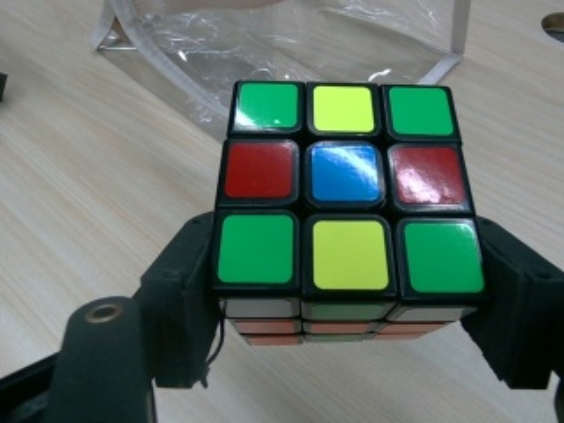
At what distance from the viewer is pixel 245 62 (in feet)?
1.022

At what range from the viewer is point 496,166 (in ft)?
0.811

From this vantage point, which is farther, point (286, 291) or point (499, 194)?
point (499, 194)

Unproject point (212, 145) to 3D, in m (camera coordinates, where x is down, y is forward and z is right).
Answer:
(-0.046, 0.271, -0.048)

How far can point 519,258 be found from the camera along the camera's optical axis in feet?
0.228

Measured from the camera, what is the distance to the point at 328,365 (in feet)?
0.623

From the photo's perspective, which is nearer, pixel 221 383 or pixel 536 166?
pixel 221 383

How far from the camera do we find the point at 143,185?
0.840 ft

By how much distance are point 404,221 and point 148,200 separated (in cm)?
20.4

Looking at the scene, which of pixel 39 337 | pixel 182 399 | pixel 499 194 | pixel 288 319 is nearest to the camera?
pixel 288 319

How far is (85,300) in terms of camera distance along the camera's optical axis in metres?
0.216

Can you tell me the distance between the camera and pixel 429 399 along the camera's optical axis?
0.178 m

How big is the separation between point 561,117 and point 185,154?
10.71 inches

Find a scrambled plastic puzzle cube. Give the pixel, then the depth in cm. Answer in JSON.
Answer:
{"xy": [346, 207], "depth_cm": 8.1}

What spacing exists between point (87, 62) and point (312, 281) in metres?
0.336

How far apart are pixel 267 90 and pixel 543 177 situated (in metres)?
0.228

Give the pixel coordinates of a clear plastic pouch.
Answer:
[284,39]

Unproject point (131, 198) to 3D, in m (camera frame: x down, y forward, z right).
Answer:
(-0.008, 0.251, -0.096)

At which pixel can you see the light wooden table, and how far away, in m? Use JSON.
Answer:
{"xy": [46, 203], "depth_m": 0.253}

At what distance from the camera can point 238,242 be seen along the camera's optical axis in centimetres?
7.8
